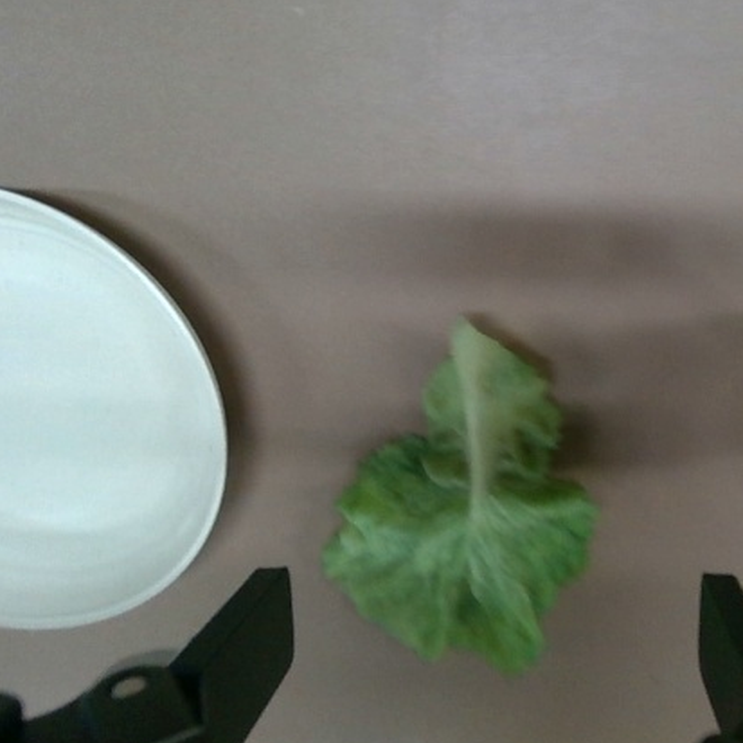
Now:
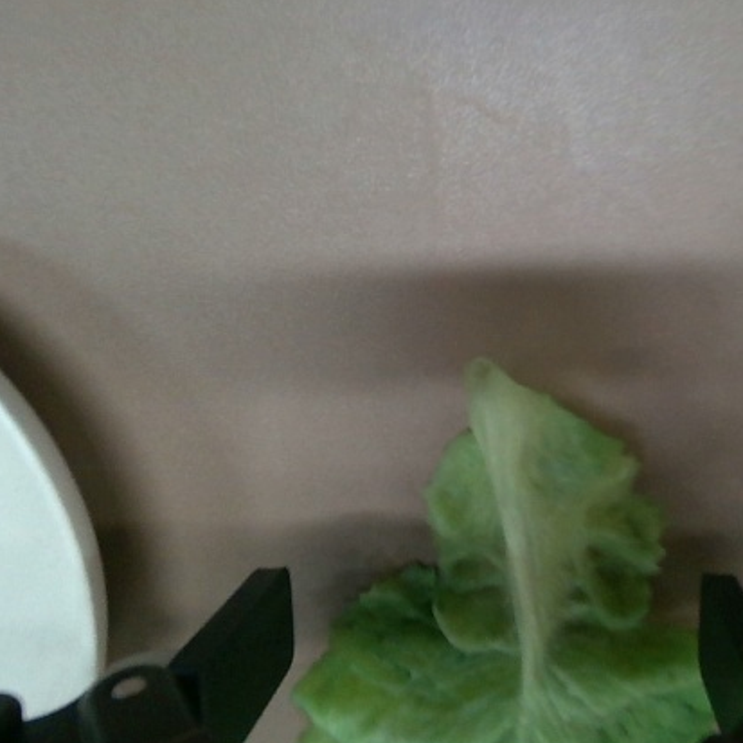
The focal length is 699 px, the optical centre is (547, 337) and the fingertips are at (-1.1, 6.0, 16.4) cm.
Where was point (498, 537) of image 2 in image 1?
[462, 419]
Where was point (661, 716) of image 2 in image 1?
[554, 536]
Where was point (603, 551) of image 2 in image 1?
[523, 431]
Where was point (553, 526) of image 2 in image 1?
[495, 414]
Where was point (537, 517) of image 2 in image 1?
[486, 409]
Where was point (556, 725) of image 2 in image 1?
[490, 532]
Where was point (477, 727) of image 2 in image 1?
[443, 529]
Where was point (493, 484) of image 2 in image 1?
[462, 389]
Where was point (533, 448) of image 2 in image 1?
[486, 370]
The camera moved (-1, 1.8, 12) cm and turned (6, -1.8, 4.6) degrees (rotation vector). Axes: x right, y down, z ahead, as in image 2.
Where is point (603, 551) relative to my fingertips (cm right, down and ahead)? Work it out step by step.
Match in image 1: (523, 431)
Lens distortion: small
Corrected for the turn = (523, 431) rotated by (-6, 1.8, -4.6) degrees = (555, 508)
Disparity in x = 555 - 603 = -48 px
Pixels from centre = 555 - 547 = 8 px
Depth = (focal length × move right - pixels from centre × move ahead) / disparity = (699 × (-1) - 8 × 12) / (-48) = (-699 - 96) / (-48) = -795 / (-48) = 16.6 cm
Right of the camera = (x - centre x) × depth / focal length = (603 - 547) × 16.6 / 699 = 1.3 cm
Down from the camera = (y - centre y) × depth / focal length = (551 - 337) × 16.6 / 699 = 5.1 cm
Offset = (right, down, depth) - fingertips = (1.3, 5.1, 16.6) - (-1.1, 6.0, 16.4) = (2.4, -0.9, 0.2) cm
Would the fingertips close on that exact spot? maybe
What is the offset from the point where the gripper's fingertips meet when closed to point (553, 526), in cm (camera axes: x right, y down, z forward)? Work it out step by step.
Match in image 1: (495, 414)
Lens distortion: small
Corrected for the turn = (495, 414) rotated by (-6, 1.8, -4.6) degrees = (526, 492)
Disparity in y = 492 - 526 = -34 px
Pixels from centre = 492 - 337 = 155 px
Depth = (focal length × move down - pixels from centre × move ahead) / disparity = (699 × 1.8 - 155 × 12) / (-34) = (1258.2 - 1860) / (-34) = -601.8 / (-34) = 17.7 cm
Right of the camera = (x - centre x) × depth / focal length = (553 - 547) × 17.7 / 699 = 0.2 cm
Down from the camera = (y - centre y) × depth / focal length = (526 - 337) × 17.7 / 699 = 4.8 cm
Offset = (right, down, depth) - fingertips = (0.2, 4.8, 17.7) - (-1.1, 6.0, 16.4) = (1.3, -1.2, 1.3) cm
Would the fingertips close on that exact spot? maybe
